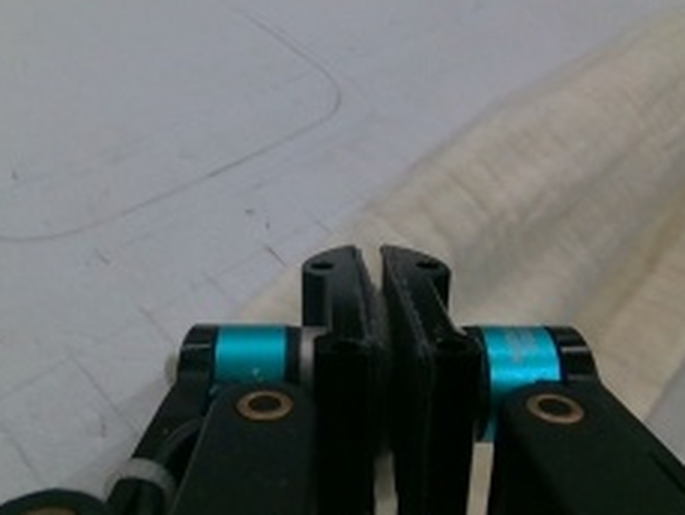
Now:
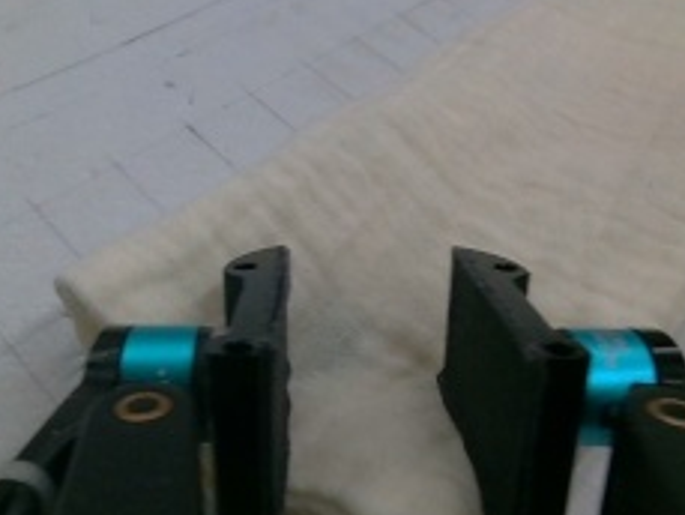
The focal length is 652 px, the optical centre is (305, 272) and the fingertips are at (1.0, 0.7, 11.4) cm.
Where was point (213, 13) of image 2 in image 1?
[281, 150]
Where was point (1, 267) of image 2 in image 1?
[123, 365]
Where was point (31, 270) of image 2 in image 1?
[147, 368]
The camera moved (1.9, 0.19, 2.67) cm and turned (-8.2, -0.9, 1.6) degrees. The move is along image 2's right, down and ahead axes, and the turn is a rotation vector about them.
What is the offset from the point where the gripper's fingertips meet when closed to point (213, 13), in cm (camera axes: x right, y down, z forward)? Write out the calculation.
Same point in image 1: (281, 150)
Lens distortion: small
With the camera's turn undone = (281, 150) rotated by (8.2, 0.9, -1.6) degrees = (286, 51)
Disparity in x = 286 − 213 = 73 px
Pixels from centre = 286 − 305 = -19 px
Depth = (focal length × move right − pixels from centre × move ahead) ÷ disparity = (652 × 1.9 − (-19) × 2.67) ÷ 73 = (1238.8 − (-50.73)) ÷ 73 = 1289.53 ÷ 73 = 17.7 cm
Right of the camera = (x − centre x) × depth ÷ focal length = (213 − 305) × 17.7 ÷ 652 = -2.5 cm
Down from the camera = (y − centre y) × depth ÷ focal length = (13 − 272) × 17.7 ÷ 652 = -7.0 cm
From the fingertips = (right, down, depth) − fingertips = (-2.5, -7.0, 17.7) − (1.0, 0.7, 11.4) = (-3.5, -7.7, 6.3) cm
Is that point where the fingertips would close? no
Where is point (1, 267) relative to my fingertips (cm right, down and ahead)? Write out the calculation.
Same point in image 1: (123, 365)
Lens distortion: small
With the camera's turn undone = (123, 365) rotated by (8.2, 0.9, -1.6) degrees = (137, 276)
Disparity in x = 137 − 1 = 136 px
Pixels from centre = 137 − 305 = -168 px
Depth = (focal length × move right − pixels from centre × move ahead) ÷ disparity = (652 × 1.9 − (-168) × 2.67) ÷ 136 = (1238.8 − (-448.56)) ÷ 136 = 1687.36 ÷ 136 = 12.4 cm
Right of the camera = (x − centre x) × depth ÷ focal length = (1 − 305) × 12.4 ÷ 652 = -5.8 cm
Down from the camera = (y − centre y) × depth ÷ focal length = (267 − 272) × 12.4 ÷ 652 = -0.1 cm
From the fingertips = (right, down, depth) − fingertips = (-5.8, -0.1, 12.4) − (1.0, 0.7, 11.4) = (-6.8, -0.8, 1.0) cm
Is that point where the fingertips would close? no
